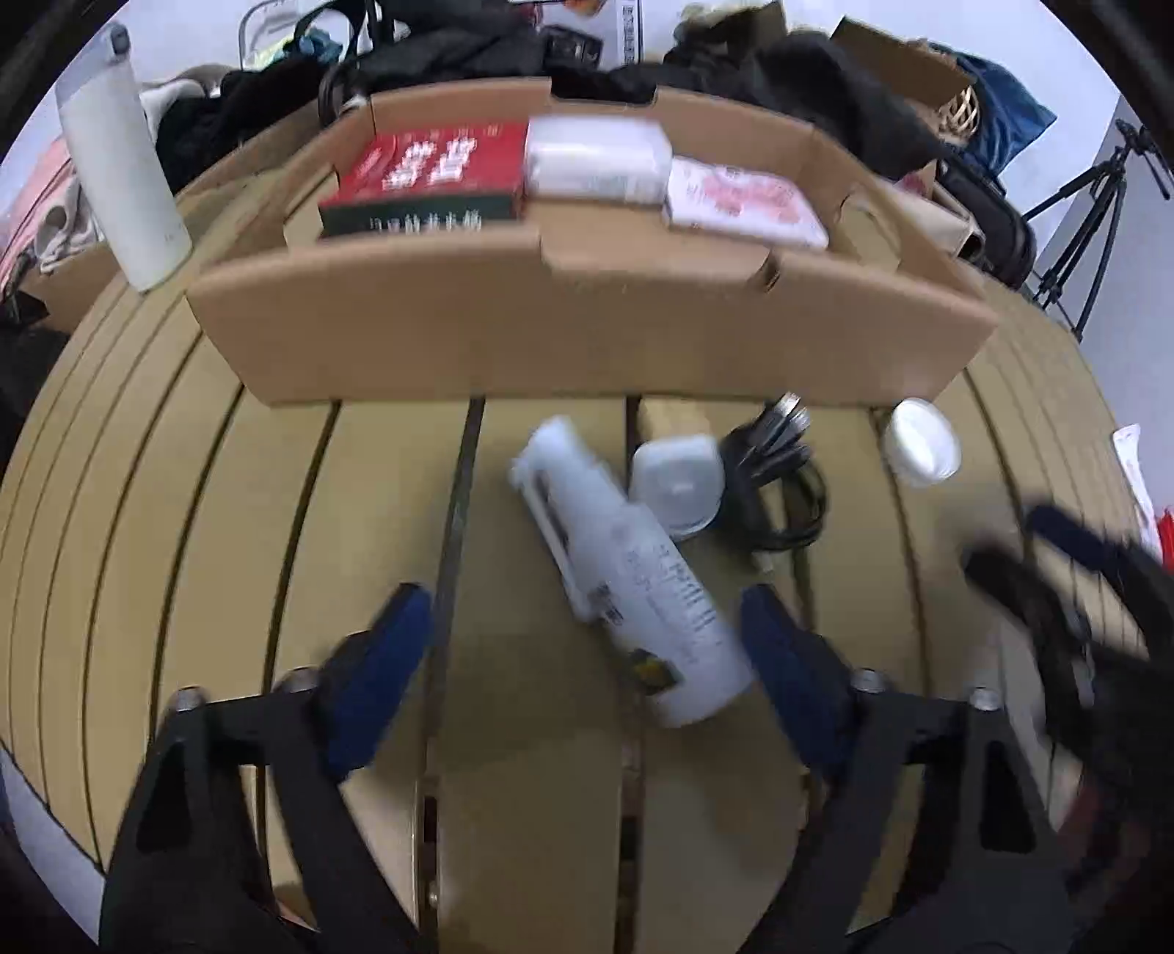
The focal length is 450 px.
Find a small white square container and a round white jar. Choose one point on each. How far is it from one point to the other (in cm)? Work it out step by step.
Small white square container: at (678, 483), depth ~ 12.8 cm
Round white jar: at (920, 452), depth ~ 15.1 cm
Difference across the image ~ 11.5 cm
Depth difference = 15.1 - 12.8 = 2.3 cm
Total distance = sqrt(difference across the image**2 + depth difference**2) = sqrt(11.5**2 + 2.3**2) = 11.7 cm
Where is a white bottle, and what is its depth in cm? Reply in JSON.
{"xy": [630, 573], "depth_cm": 11.1}
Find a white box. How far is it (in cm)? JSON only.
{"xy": [599, 166], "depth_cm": 20.8}
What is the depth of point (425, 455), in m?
0.149
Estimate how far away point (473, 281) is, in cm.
11.4
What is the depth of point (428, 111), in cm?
20.8
